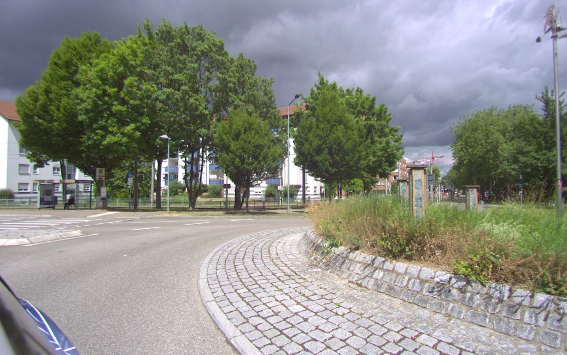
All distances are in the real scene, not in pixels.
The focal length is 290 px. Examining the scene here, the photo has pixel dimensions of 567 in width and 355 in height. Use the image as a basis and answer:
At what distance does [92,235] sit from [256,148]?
34.6 ft

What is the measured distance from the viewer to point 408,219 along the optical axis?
13.2ft

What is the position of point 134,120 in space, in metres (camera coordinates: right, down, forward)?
(-10.99, -4.14, 22.46)

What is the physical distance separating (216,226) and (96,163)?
55.7ft

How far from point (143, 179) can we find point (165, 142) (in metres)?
19.3

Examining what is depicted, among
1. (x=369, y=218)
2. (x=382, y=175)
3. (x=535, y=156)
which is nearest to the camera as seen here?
(x=369, y=218)

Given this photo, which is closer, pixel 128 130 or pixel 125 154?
pixel 128 130

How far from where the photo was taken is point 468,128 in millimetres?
65001

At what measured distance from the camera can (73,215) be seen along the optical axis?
2094 cm

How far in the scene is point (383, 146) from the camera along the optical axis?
1072 inches

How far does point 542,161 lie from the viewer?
3617 centimetres

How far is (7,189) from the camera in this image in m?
39.9

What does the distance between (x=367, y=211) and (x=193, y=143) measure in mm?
21229

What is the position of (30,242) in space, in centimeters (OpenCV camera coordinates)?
(-762, 195, 902)

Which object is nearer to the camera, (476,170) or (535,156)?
(535,156)

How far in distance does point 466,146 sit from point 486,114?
9193mm

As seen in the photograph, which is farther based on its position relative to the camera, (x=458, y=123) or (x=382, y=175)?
(x=458, y=123)

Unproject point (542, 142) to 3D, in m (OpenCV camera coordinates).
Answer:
(31.87, -3.98, 35.68)

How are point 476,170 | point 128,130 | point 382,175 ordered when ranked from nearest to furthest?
1. point 128,130
2. point 382,175
3. point 476,170

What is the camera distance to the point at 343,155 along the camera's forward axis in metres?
20.3

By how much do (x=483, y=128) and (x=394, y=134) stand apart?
3742 cm

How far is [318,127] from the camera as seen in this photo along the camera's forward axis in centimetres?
2145

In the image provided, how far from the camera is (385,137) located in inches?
1325
